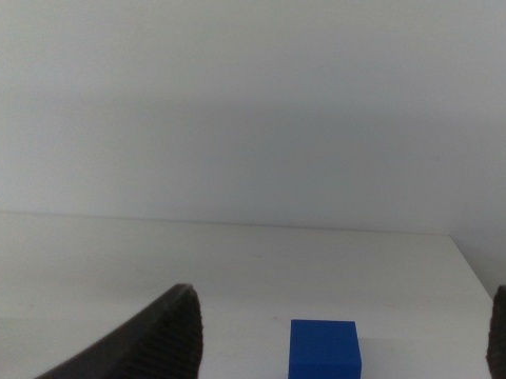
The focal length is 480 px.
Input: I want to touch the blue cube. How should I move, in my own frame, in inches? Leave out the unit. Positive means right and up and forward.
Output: (-0.2, -6.1, +6.8)
